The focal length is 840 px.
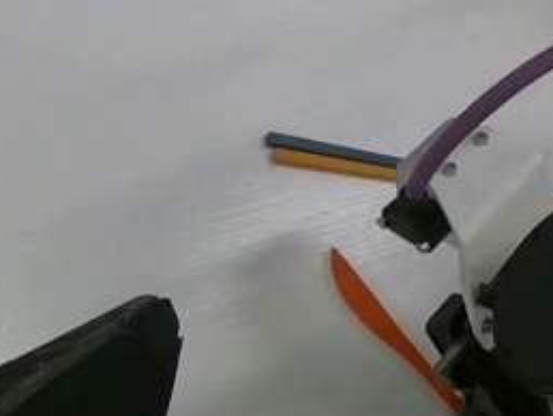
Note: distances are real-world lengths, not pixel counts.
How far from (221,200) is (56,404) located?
1.004 ft

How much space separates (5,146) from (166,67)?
82 mm

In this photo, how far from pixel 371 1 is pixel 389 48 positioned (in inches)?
1.12

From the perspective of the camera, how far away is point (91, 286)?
39.1 cm

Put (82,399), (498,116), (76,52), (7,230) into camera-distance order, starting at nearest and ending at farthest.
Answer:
1. (82,399)
2. (7,230)
3. (76,52)
4. (498,116)

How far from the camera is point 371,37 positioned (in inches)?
18.09

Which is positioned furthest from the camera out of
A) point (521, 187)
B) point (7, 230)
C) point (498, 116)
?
point (498, 116)

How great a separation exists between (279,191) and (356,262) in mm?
53

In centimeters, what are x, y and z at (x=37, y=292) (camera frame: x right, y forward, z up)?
(-10.0, 38.5, -3.7)

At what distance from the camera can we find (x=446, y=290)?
1.432ft

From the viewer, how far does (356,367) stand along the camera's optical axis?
413mm

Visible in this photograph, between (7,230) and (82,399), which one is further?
(7,230)

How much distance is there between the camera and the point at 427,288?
1.422 ft

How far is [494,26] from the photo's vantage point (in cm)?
48.4

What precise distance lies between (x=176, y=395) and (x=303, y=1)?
0.213m

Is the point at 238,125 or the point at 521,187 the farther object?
the point at 238,125

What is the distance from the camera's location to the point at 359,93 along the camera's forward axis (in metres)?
0.449

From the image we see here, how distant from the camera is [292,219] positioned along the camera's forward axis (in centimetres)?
42.3

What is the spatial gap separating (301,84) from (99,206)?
0.390 ft

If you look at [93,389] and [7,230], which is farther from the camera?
[7,230]

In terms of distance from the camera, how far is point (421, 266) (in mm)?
436

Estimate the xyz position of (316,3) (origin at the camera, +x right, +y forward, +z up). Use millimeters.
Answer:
(22, 455, 110)

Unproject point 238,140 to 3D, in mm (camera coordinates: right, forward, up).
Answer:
(-17, 425, 33)
